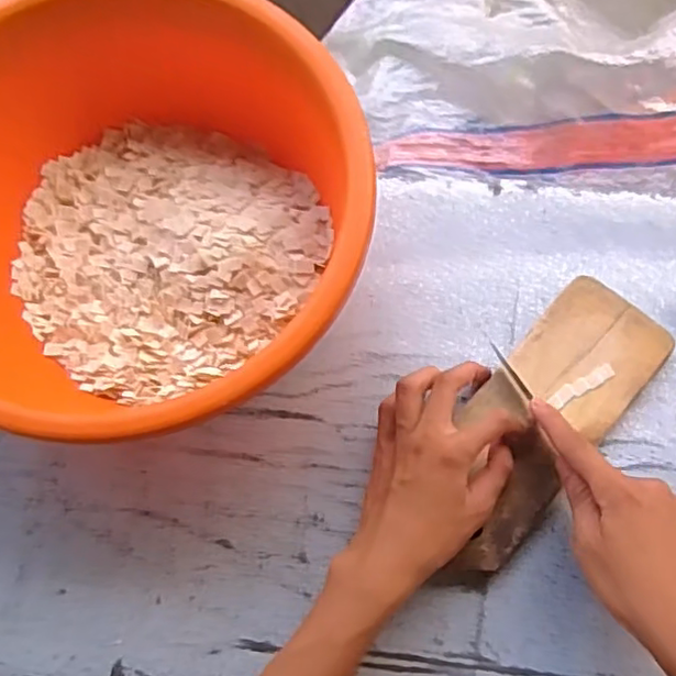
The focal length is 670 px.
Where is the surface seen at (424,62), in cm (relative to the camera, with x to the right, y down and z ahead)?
(9.5, -26.3, 70.8)

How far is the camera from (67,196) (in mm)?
584

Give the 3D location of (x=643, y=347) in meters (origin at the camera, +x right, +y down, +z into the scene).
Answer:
(0.224, 0.008, 0.459)

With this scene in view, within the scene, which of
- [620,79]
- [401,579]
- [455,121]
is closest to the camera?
[401,579]

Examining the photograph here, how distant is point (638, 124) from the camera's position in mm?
585

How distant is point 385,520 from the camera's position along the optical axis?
1.357 ft

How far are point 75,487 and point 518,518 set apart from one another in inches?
12.71

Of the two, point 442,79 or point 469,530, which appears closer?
point 469,530

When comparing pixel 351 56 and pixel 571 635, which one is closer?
pixel 571 635

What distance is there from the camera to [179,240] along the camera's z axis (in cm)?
53.0

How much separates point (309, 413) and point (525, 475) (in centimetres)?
16.6

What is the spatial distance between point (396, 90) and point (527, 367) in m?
0.37

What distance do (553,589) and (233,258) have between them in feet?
1.06

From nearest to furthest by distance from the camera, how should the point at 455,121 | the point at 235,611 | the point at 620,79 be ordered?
the point at 235,611 < the point at 620,79 < the point at 455,121

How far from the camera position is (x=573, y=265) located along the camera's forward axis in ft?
1.67

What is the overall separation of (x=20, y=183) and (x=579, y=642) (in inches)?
20.81

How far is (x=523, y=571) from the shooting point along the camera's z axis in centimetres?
43.0

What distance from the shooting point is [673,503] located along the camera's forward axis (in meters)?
0.36

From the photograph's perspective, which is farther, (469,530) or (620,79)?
(620,79)

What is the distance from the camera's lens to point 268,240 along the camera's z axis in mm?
514

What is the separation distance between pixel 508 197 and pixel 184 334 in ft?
0.88

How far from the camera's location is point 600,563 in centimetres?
35.6

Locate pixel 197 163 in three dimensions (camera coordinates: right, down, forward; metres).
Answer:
(-0.101, -0.128, 0.576)
